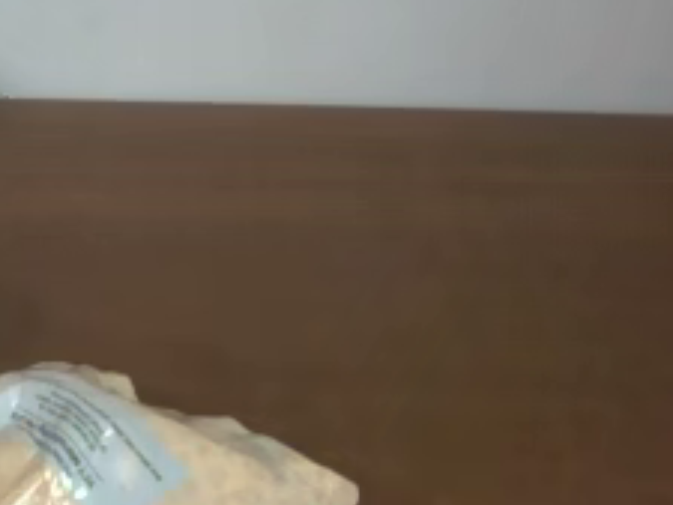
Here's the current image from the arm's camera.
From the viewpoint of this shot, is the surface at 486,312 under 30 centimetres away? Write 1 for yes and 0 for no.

0

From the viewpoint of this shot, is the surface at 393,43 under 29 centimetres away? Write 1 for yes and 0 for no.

0

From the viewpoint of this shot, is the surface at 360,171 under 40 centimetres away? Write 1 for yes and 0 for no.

0

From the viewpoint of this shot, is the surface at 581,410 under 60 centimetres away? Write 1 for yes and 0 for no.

1

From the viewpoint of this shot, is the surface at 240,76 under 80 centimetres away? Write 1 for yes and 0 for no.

1

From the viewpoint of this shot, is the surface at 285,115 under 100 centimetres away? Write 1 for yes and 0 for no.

1

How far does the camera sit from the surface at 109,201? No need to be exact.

50 centimetres

